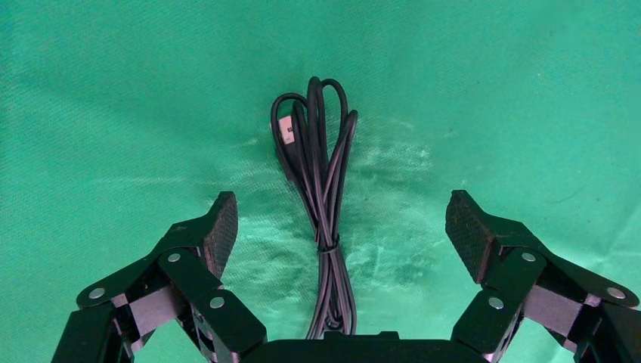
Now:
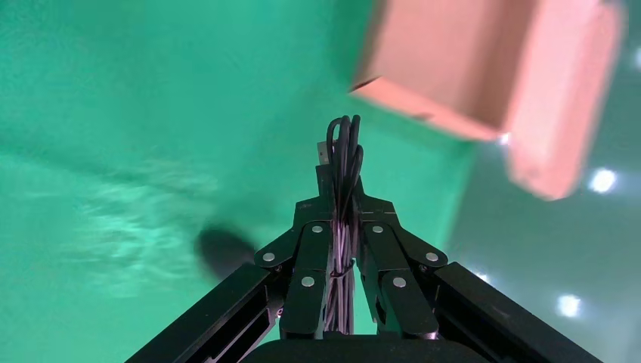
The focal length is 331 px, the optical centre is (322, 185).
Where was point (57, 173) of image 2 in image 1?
[162, 132]
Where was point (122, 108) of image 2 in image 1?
out of view
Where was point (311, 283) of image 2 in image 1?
on the gripper
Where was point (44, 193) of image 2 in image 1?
[145, 172]
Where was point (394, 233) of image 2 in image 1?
on the gripper
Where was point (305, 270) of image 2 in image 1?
on the gripper
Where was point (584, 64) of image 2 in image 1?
out of view
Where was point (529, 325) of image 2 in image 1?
on the gripper
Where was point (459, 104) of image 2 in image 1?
out of view
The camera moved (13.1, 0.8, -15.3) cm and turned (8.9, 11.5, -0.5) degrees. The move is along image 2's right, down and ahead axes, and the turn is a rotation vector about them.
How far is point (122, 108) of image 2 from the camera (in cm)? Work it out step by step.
In image 1: out of view, so can't triangulate
Estimated depth ≈ 29.3 cm
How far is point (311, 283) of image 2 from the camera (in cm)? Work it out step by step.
In image 1: it moves with the camera, so can't triangulate
Estimated depth ≈ 8.8 cm
